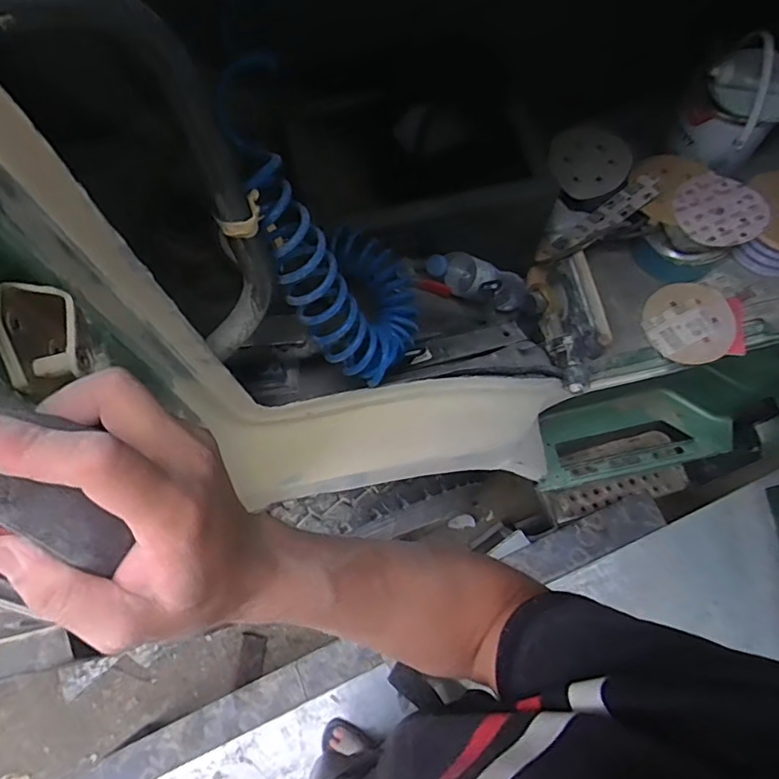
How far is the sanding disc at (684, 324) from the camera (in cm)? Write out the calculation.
Edge pixels: (640, 324), (738, 324)
True span ≈ 16.1 cm
Span in the image = 738 − 640 = 98 px
Focal length ≈ 560 px
Distance = focal length × true span / span in the image = 560 × 16.1 / 98 = 92.0 cm
